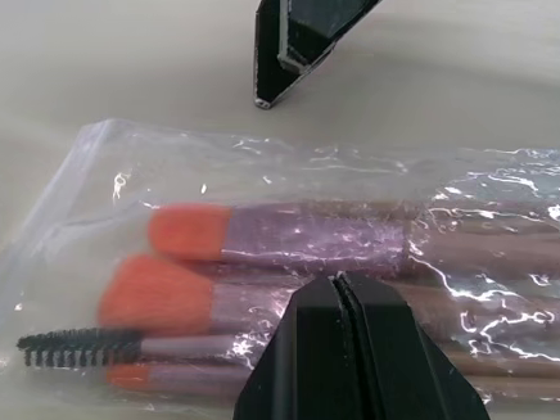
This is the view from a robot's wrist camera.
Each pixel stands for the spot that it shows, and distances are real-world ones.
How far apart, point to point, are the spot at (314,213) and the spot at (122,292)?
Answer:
I get 46 millimeters.
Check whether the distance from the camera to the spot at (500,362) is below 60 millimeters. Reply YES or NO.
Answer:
NO
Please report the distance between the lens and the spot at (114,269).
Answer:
Around 118 millimeters.
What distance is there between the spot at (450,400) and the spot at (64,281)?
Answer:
roughly 90 millimeters
